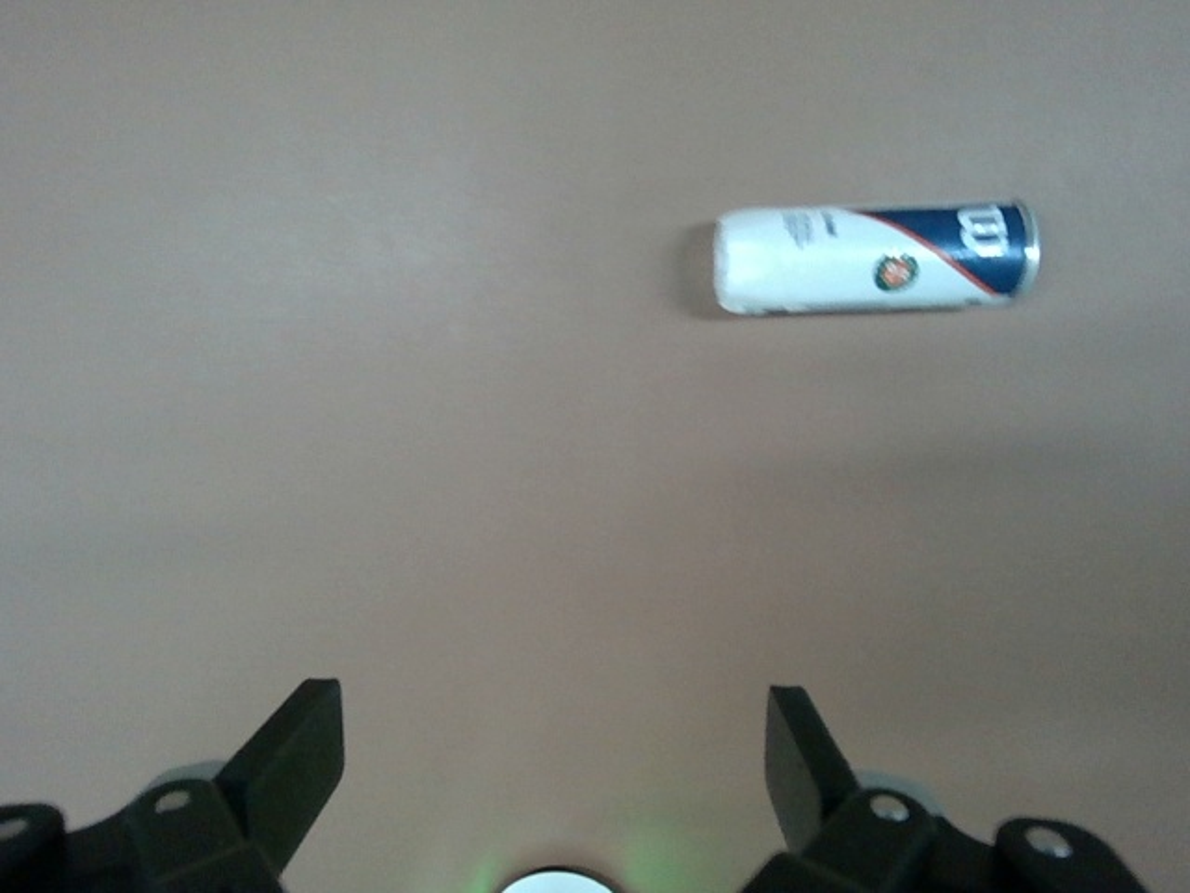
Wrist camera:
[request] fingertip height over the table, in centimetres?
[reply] 44.5 cm
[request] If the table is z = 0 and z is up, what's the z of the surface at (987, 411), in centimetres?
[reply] 0.0 cm
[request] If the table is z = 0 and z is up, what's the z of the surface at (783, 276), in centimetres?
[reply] 6.9 cm
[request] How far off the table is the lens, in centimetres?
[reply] 59.1 cm
